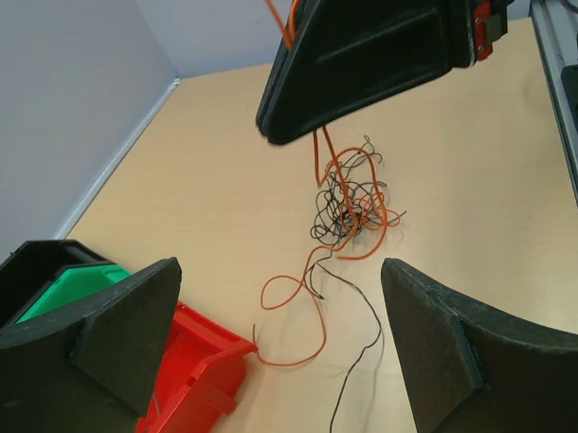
<question>need distance point column 163, row 300 to point column 192, row 392
A) 19.3 cm
B) 36.9 cm</question>
<answer>A</answer>
<question>What distance separates point column 330, row 426 from the camera?
A) 30.6 cm
B) 14.4 cm
C) 6.8 cm
D) 3.2 cm</question>
<answer>A</answer>
<question>Camera-to-point column 251, row 198 range?
A) 146.9 cm
B) 74.0 cm
C) 104.2 cm
D) 52.5 cm</question>
<answer>D</answer>
<question>Of point column 455, row 425 and point column 192, row 392, which has the smaller depth?
A) point column 455, row 425
B) point column 192, row 392</question>
<answer>A</answer>
<question>Which has more distance from the camera: point column 163, row 300 or point column 64, row 375?
A) point column 163, row 300
B) point column 64, row 375</question>
<answer>A</answer>
<question>How far back from the lens is point column 367, row 408?
A) 30.5 cm
B) 15.6 cm
C) 59.8 cm
D) 117.1 cm</question>
<answer>A</answer>
